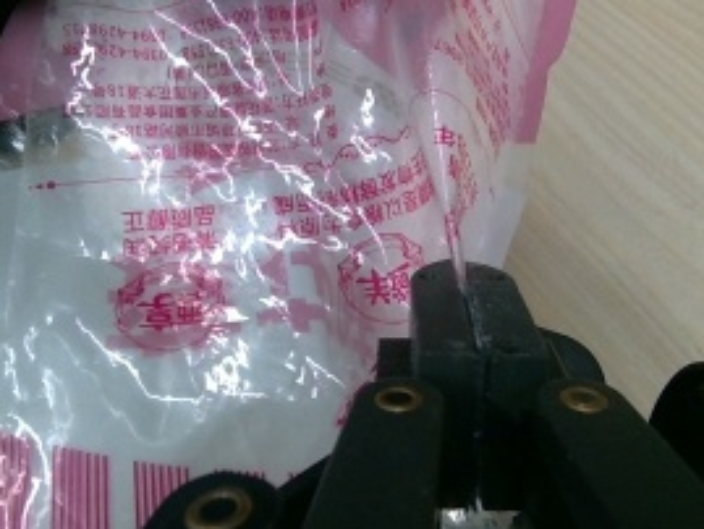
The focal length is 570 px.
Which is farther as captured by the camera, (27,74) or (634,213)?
(634,213)

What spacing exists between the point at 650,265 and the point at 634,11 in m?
0.13

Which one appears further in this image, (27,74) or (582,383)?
(27,74)

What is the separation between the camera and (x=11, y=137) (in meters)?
0.14

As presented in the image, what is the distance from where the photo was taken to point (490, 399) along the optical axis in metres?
0.08

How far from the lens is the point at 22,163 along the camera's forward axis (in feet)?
0.46

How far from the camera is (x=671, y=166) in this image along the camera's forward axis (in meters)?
0.25

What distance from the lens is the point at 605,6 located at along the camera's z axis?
28.2cm

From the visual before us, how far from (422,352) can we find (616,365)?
188mm

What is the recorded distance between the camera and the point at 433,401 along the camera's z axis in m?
0.07

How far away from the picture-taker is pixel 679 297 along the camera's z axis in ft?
0.77

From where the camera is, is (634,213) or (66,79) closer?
(66,79)

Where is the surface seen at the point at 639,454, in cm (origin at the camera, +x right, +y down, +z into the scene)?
(3.1, 2.1, 5.9)

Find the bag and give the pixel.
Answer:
(218, 221)

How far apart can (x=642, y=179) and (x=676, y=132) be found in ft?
0.09

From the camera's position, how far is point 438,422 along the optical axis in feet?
0.22

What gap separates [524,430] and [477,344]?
14mm

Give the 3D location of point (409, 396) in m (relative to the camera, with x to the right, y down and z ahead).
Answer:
(0.008, 0.017, 0.074)
